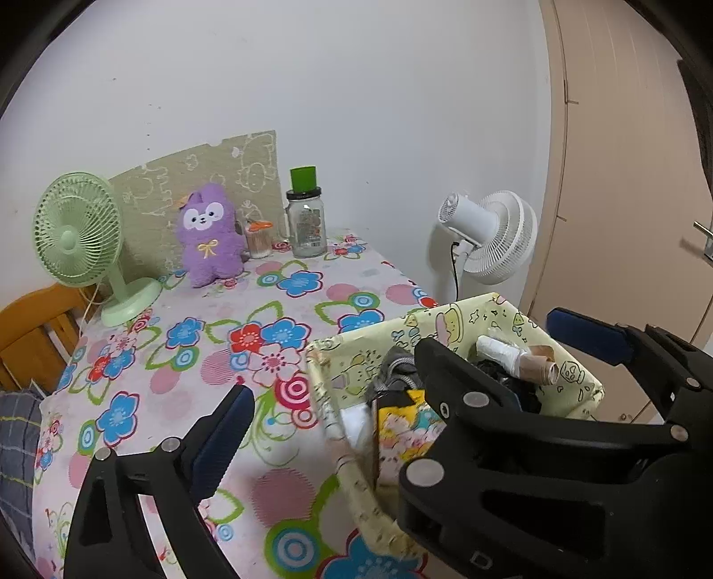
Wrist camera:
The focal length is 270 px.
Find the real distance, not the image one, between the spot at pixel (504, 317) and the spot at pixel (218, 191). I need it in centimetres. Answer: It's about 58.5 cm.
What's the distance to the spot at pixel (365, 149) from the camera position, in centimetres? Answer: Depth: 61.5 cm.
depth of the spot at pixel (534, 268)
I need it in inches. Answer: Maybe 42.5 in.
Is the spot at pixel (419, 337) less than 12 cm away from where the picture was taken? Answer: no
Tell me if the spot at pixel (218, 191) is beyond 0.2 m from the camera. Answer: yes
